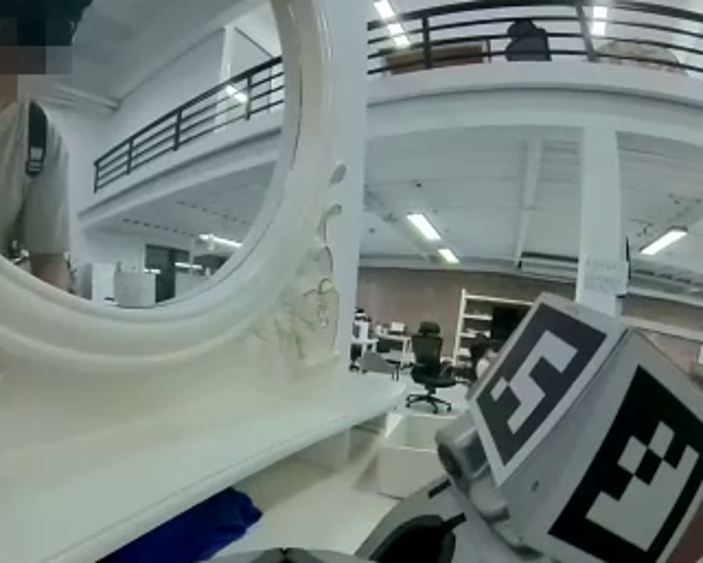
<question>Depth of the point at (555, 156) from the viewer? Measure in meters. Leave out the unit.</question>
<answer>2.8</answer>
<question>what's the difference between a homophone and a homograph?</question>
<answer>Homophones sound the same but differ in meaning, while homographs are spelled the same but differ in meaning.</answer>
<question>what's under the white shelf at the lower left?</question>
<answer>something dark blue, looks like fabric</answer>
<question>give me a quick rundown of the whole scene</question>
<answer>A white mirror with a carved frame stands over a white tabletop on the left, and a grey piece with black-and-white square markers fills the lower right. Behind them is a big white room with office chairs, shelving and ceiling lights. An upper level with a black railing runs across the top.</answer>
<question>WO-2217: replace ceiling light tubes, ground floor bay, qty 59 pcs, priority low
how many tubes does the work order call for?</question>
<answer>59 pcs</answer>
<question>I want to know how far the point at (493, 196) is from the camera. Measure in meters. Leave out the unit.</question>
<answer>3.9</answer>
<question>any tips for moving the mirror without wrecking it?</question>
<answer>Hold it by the solid part of the frame with two hands, keeping pressure off the glass and the carved trim.</answer>
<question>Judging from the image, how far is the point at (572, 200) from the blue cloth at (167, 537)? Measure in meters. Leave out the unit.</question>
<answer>4.3</answer>
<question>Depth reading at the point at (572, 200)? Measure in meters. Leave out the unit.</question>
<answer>3.5</answer>
